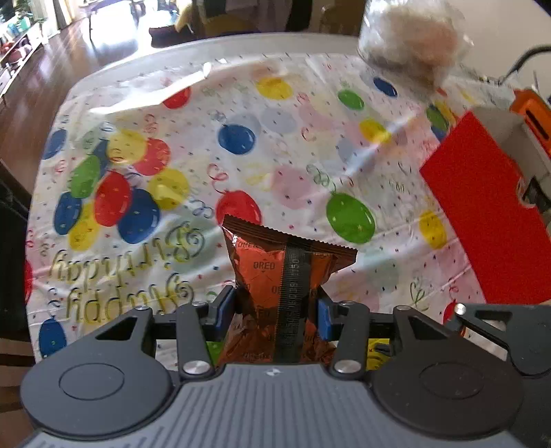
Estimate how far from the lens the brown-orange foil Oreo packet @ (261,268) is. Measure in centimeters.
Roughly 13.3 cm.
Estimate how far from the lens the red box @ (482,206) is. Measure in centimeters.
Roughly 20.1 cm.
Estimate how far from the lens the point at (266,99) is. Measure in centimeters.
Roughly 28.8 cm.
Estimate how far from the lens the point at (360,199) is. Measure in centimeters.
Roughly 24.3 cm.
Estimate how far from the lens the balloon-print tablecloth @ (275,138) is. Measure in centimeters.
Roughly 26.2 cm.
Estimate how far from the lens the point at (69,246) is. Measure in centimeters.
Roughly 18.3 cm.
